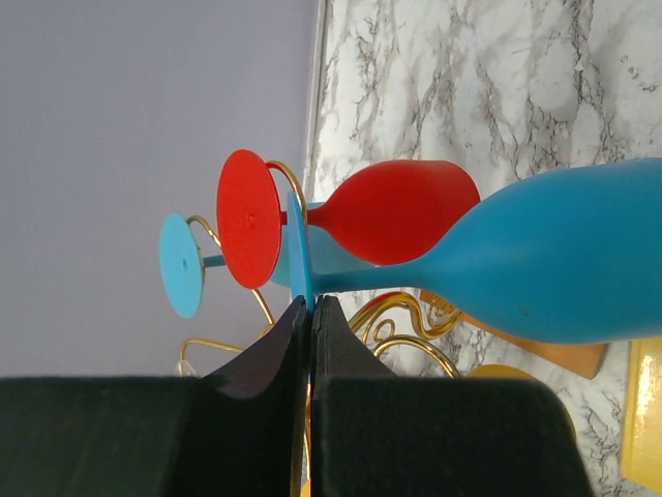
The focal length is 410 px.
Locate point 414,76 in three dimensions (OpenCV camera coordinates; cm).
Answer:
(10.5, -23.6, 53.5)

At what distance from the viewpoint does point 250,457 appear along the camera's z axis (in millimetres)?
53

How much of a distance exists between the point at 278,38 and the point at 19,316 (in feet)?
1.782

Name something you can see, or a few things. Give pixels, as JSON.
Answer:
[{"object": "red glass", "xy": [398, 212]}, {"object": "blue wine glass", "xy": [559, 264]}]

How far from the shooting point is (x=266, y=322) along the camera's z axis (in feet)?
2.558

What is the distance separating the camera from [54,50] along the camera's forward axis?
0.466 metres

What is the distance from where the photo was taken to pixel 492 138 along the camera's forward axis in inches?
18.27

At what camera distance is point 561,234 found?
15.3cm

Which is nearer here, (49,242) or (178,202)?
(49,242)

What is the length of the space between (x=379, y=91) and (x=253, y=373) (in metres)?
0.572

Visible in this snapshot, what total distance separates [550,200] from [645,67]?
30.6 centimetres

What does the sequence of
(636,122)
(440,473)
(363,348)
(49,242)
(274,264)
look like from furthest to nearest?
(49,242)
(636,122)
(274,264)
(363,348)
(440,473)

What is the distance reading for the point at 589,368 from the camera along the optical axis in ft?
1.293

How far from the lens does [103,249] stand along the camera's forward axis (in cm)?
55.7

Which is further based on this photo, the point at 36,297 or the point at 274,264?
the point at 36,297

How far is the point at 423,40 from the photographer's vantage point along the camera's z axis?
0.521m

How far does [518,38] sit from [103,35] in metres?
0.488

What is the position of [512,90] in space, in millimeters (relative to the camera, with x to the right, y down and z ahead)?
(195, -179, 442)
